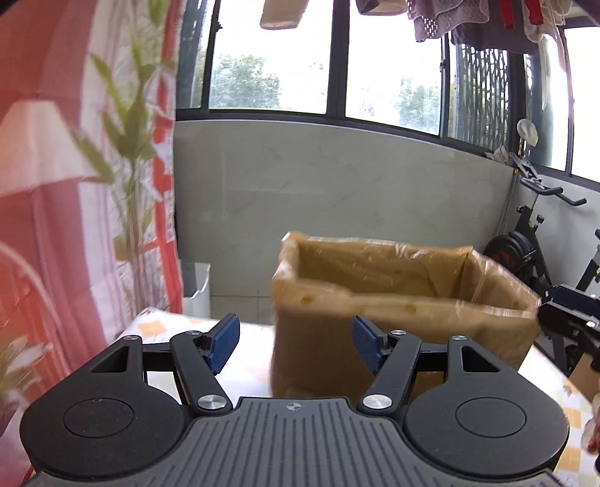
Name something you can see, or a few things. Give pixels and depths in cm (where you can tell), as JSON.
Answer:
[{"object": "grey low wall", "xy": [338, 187], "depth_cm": 146.8}, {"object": "patterned table", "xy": [248, 359], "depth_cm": 46.4}, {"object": "white bin", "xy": [201, 288]}, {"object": "exercise bike", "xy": [536, 247], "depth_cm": 117.2}]

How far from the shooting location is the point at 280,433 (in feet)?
0.168

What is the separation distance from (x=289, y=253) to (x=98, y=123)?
40.8cm

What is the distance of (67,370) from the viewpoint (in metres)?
0.325

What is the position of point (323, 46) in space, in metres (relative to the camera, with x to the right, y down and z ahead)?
(0.168, -1.209, 1.286)

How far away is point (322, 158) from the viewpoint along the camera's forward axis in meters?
1.401

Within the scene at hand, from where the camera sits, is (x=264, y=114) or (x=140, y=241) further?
(x=264, y=114)

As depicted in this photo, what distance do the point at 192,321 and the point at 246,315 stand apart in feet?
3.775

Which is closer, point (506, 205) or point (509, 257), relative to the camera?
point (509, 257)

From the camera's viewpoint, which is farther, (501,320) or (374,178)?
(374,178)

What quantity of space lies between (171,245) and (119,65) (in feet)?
1.699

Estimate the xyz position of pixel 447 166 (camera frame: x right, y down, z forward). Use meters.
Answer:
(0.935, -0.549, 1.480)

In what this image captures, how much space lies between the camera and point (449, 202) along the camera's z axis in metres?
1.565

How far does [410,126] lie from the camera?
151.4cm

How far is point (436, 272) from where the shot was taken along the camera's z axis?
15.83 inches

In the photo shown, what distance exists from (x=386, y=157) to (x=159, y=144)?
1.210 m

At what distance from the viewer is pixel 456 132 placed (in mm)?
1548

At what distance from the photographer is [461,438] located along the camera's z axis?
0.043m
